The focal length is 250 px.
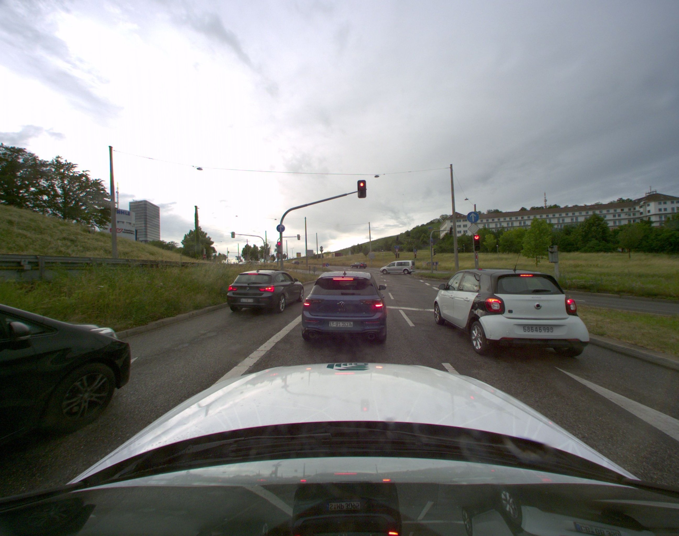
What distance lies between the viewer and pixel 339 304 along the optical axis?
191 inches

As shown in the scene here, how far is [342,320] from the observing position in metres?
4.75

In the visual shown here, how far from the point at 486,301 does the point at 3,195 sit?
5591 centimetres

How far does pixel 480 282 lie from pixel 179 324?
7376mm

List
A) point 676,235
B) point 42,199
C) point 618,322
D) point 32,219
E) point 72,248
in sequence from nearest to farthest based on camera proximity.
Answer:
point 618,322
point 72,248
point 32,219
point 42,199
point 676,235

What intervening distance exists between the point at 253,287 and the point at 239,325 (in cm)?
143

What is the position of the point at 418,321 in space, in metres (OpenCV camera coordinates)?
(2.10, 1.54, 7.23)

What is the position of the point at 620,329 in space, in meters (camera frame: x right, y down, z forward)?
(6.07, 1.36, 5.59)

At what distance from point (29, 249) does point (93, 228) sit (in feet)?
68.7

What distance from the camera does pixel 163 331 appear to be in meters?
6.10

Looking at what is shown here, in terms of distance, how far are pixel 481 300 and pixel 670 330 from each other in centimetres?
574

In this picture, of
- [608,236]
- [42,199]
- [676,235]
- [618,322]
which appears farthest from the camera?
[608,236]

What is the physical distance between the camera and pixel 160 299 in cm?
735

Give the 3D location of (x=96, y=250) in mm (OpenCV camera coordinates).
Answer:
(-25245, -1617, 25839)

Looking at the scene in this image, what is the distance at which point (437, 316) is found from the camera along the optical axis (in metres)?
7.05

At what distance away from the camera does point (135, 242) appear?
123ft

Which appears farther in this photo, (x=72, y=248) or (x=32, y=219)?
(x=32, y=219)

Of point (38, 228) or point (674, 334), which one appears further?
point (38, 228)

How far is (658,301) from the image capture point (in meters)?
12.3

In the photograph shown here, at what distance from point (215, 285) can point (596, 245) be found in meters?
92.2

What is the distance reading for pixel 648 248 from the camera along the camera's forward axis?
58733mm

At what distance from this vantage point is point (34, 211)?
33.8 metres
